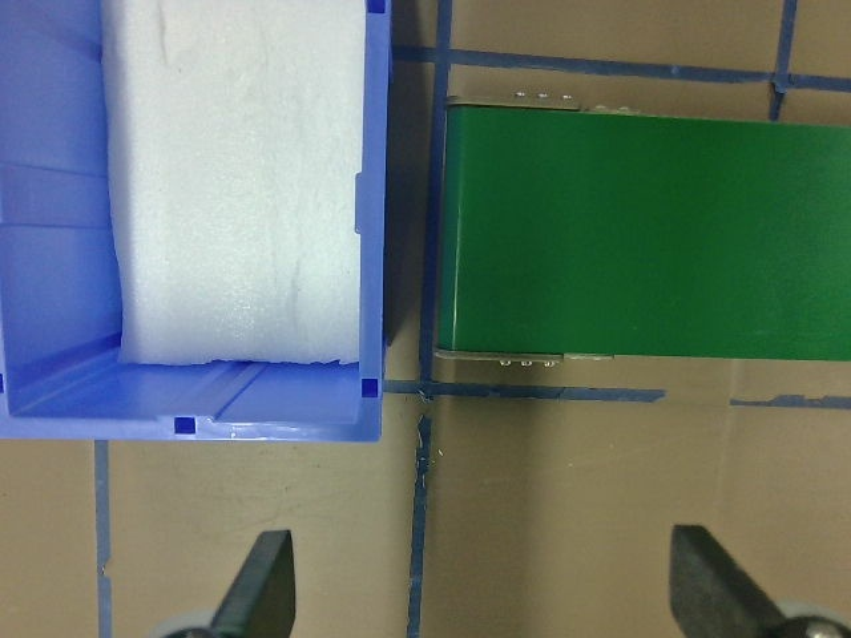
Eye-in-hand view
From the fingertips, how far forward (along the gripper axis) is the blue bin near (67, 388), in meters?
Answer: Approx. 0.200 m.
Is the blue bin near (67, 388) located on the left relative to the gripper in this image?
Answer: Yes
